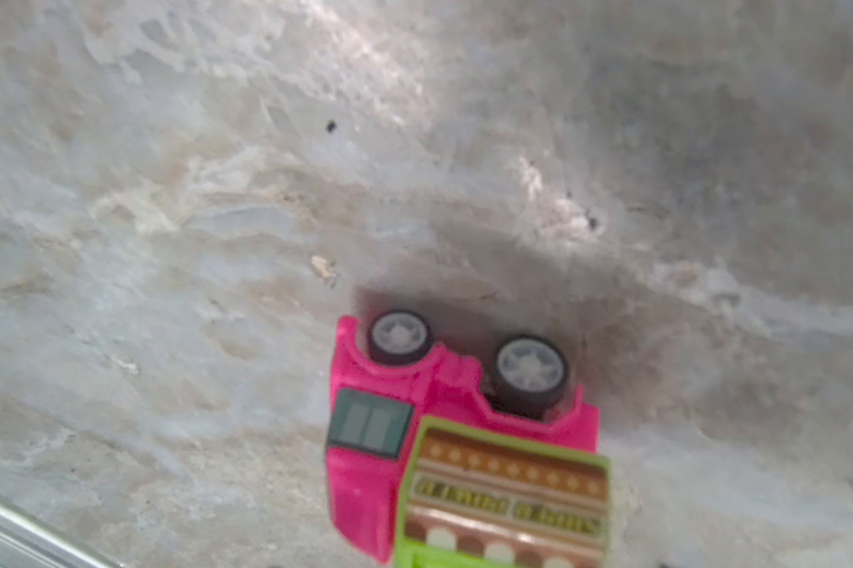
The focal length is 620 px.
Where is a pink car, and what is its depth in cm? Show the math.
Pixel: (467, 471)
Opposite edges: (328, 436), (608, 492)
Span in pixels = √((608 − 328)² + (492 − 436)²) = 286 px
Physical span ≈ 4.2 cm
Distance from the camera = focal length × physical span ÷ span in pixels = 620 × 4.2 ÷ 286 = 9.1 cm
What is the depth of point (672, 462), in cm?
11.7
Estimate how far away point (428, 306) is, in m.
0.108
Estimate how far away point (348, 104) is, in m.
0.090
